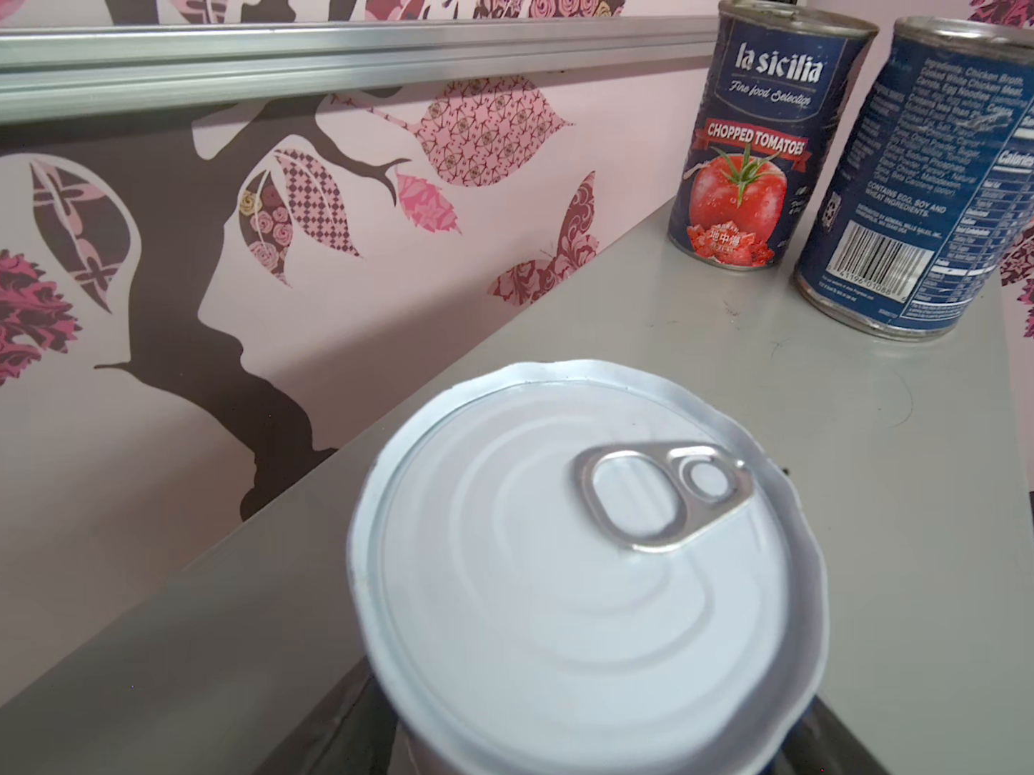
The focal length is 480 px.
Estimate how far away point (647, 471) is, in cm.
9.0
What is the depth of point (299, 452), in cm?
45.8
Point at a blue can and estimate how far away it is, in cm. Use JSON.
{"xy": [987, 105], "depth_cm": 17.8}
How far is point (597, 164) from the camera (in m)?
0.533
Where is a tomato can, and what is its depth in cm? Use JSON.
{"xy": [787, 51], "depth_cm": 21.1}
